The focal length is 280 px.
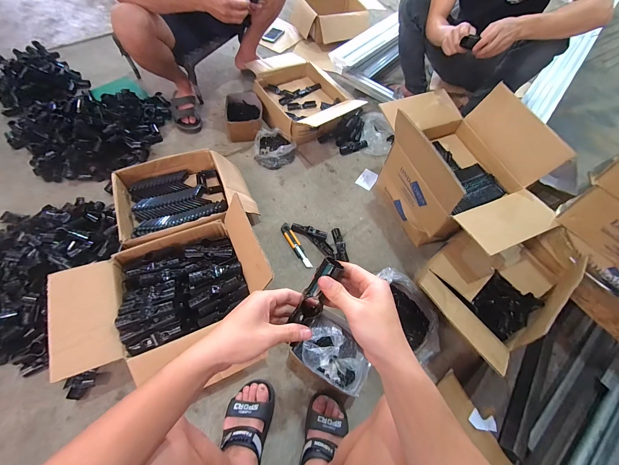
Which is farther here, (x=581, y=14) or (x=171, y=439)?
(x=581, y=14)

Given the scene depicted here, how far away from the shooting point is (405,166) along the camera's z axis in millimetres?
868

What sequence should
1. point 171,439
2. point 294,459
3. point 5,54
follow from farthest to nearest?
point 5,54 → point 294,459 → point 171,439

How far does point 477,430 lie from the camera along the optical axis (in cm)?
70.0

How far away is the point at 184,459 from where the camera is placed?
335 millimetres

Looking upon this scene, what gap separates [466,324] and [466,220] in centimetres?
27.0

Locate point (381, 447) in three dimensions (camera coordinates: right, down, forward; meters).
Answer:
(0.095, 0.282, 0.364)

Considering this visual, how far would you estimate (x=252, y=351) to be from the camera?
1.074 ft

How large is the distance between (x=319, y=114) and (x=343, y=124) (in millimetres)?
152

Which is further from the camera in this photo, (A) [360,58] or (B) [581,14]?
(A) [360,58]

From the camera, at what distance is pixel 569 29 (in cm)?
79.1

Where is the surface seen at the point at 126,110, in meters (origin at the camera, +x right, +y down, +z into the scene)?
(-0.745, -0.496, 1.125)

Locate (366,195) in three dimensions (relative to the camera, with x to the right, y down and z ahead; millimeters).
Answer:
(226, -146, 1092)

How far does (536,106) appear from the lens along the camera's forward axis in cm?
111.2

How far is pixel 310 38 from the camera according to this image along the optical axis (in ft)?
5.259

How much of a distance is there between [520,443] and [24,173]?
1.773 metres

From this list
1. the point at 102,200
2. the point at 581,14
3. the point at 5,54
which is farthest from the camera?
the point at 5,54

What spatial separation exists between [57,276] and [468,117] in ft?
4.176

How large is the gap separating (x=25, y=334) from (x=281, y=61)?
1349mm

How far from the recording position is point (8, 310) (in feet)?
2.399

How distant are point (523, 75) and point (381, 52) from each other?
59.4 centimetres

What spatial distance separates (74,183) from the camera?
1006 millimetres

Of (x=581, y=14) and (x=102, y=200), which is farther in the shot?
(x=102, y=200)
